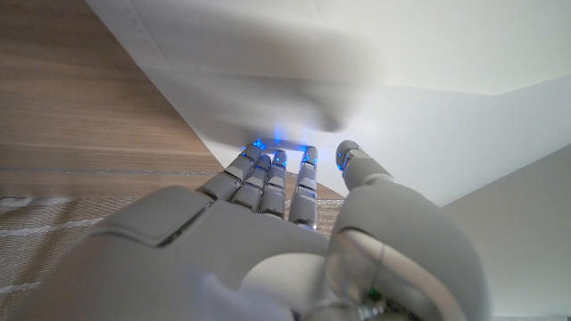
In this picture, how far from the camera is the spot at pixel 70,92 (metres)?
~0.082 metres
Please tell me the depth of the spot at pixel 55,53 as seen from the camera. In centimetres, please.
~6.5 centimetres
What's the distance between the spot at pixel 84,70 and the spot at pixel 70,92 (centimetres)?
~1.9 centimetres
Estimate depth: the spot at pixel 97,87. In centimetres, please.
~8.0 centimetres
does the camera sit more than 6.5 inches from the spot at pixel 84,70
Nope
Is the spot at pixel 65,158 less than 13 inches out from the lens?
Yep
